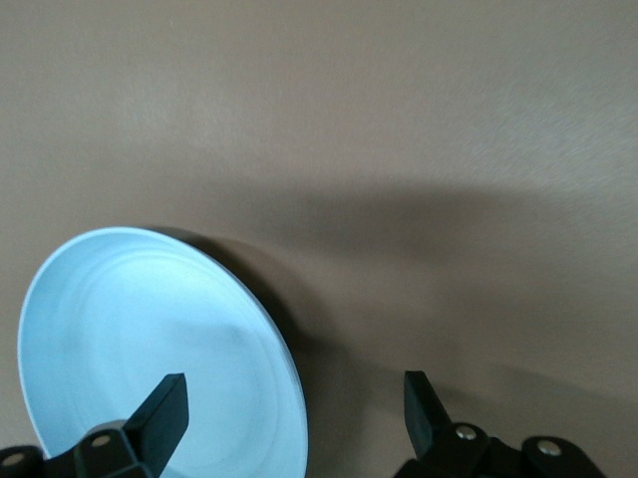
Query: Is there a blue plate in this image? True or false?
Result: true
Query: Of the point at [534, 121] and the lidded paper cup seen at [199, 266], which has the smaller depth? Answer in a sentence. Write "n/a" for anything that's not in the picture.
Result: n/a
